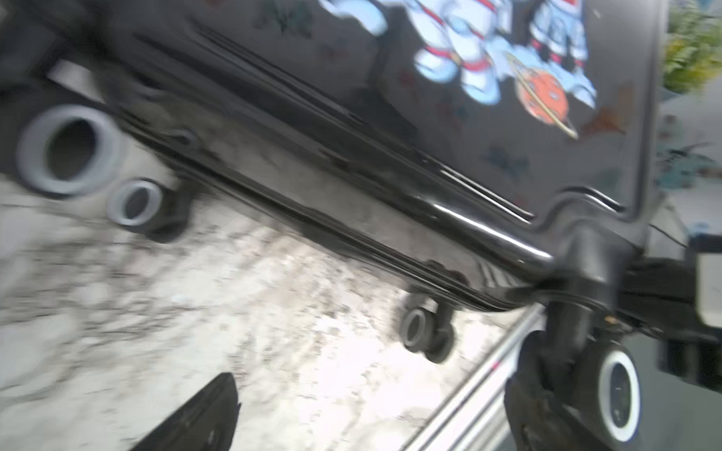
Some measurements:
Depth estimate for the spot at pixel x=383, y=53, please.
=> About 5.7 in from the camera.
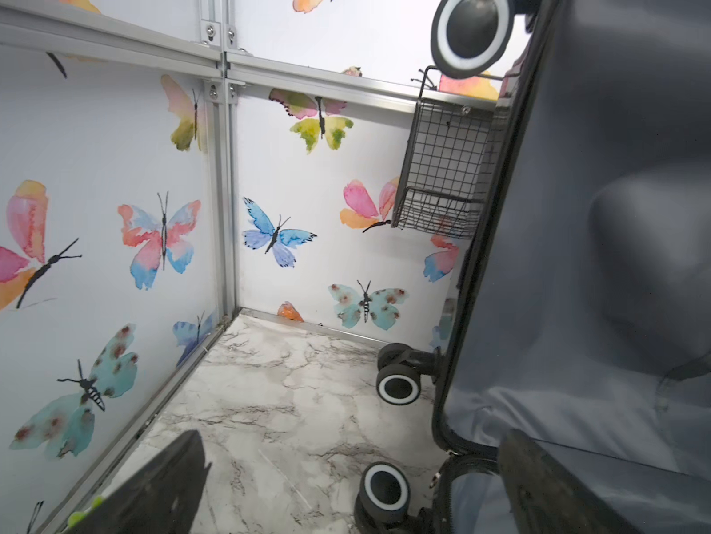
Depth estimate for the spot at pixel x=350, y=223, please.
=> About 20.5 in from the camera.
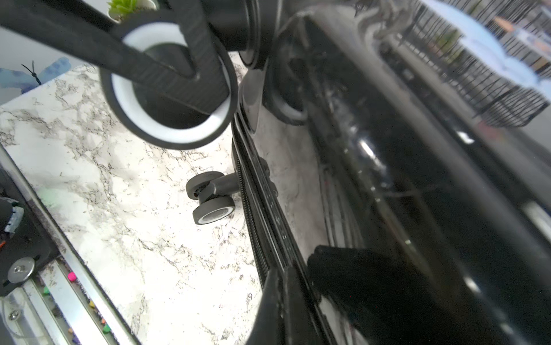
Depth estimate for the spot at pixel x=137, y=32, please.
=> About 2.6 in from the camera.
